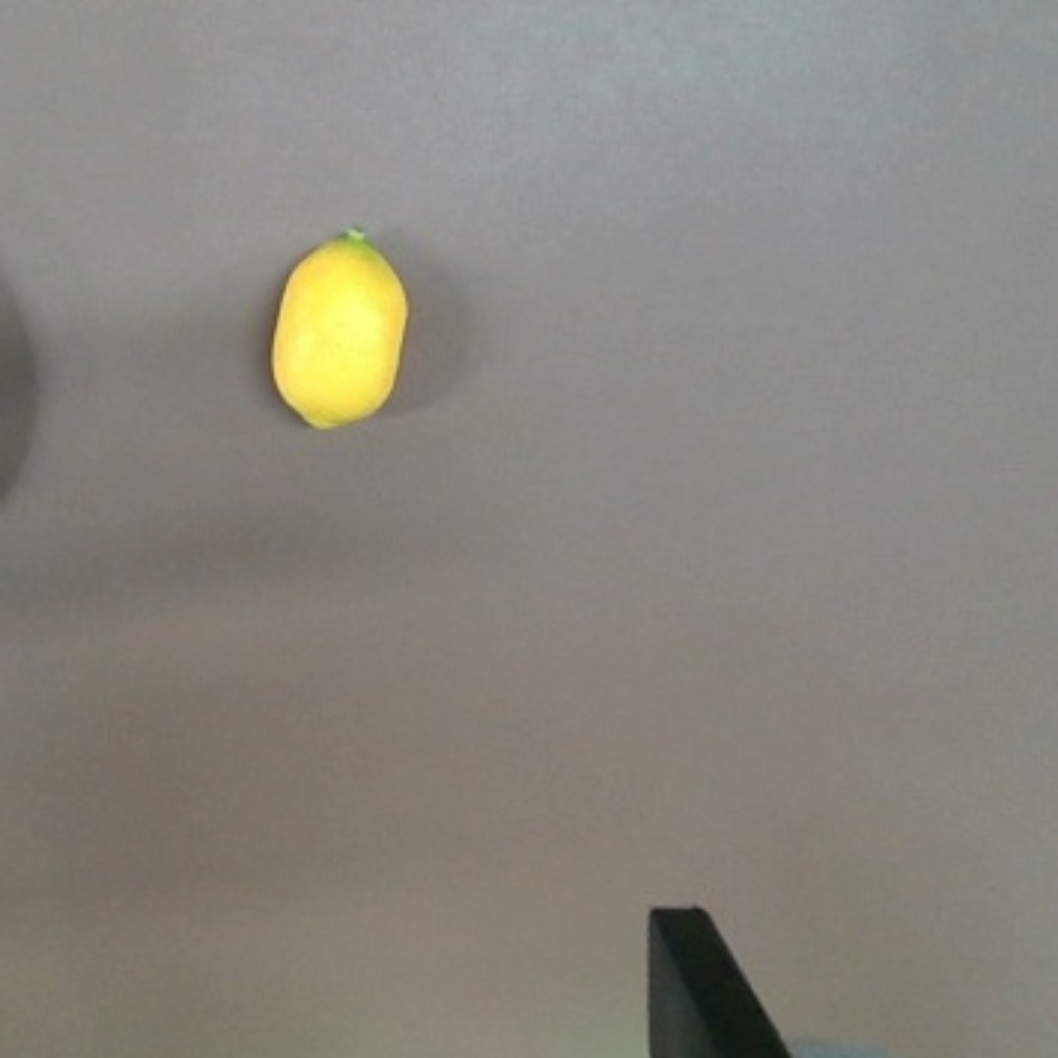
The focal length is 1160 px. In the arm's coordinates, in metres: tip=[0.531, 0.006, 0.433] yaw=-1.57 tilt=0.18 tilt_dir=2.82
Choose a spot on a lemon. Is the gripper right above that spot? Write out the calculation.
Lemon: at (341, 332)
Spot straight below the gripper: (406, 381)
Error right in the picture ≈ -0.027 m
Error up in the picture ≈ 0.033 m
Picture right, in the arm's axes = (cos(yaw), sin(yaw)) = (cos(-1.57), sin(-1.57)) = (0.001, -1.000)
Picture up, in the arm's axes = (-sin(yaw), cos(yaw)) = (1.000, 0.001)
Move = error right · picture right + error up · picture up = -0.027 · (0.001, -1.000) + 0.033 · (1.000, 0.001) = (0.033, 0.027) m
Target = tip + move = (0.531, 0.006) + (0.033, 0.027) = (0.564, 0.033) m
Length of the move = √(0.033² + 0.027²) = 0.043 m
Lined up (within 0.02 m)? 0.043 ≥ 0.02, so no
